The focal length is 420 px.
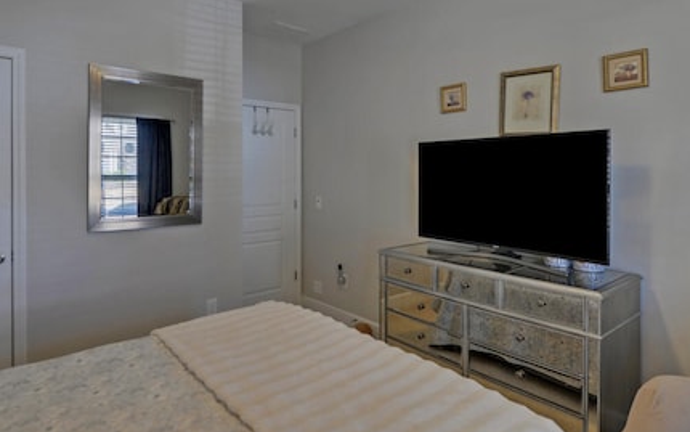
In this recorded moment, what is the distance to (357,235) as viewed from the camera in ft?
12.1

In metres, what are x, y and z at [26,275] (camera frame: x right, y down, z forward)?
(-1.83, 0.34, 2.26)

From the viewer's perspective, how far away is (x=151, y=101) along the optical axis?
8.66ft

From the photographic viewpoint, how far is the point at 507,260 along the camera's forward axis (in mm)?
2505

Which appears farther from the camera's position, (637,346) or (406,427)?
(637,346)

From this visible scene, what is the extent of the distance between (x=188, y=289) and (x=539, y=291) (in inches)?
86.6

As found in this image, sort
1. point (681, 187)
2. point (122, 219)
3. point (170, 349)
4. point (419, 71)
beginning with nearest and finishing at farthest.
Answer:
point (170, 349)
point (681, 187)
point (122, 219)
point (419, 71)

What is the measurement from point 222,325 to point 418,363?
0.82m

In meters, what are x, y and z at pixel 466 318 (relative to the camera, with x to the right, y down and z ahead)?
(0.63, 0.54, 2.38)

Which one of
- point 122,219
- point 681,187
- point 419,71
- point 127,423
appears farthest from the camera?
point 419,71

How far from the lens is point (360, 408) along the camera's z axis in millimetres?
1232

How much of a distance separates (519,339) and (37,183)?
2.73 meters

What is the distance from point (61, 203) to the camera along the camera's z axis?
235 centimetres

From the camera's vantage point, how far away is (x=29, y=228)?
2.25 metres

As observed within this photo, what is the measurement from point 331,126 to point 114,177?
197 cm

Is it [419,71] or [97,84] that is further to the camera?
[419,71]

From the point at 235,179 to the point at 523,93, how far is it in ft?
6.74

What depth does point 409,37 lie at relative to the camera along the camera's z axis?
123 inches

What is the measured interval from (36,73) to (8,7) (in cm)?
37

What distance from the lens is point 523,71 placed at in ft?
8.35

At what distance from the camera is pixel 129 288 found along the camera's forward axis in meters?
2.65

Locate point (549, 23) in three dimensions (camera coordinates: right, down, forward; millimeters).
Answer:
(1162, -1118, 2426)

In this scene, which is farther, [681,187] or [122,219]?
[122,219]
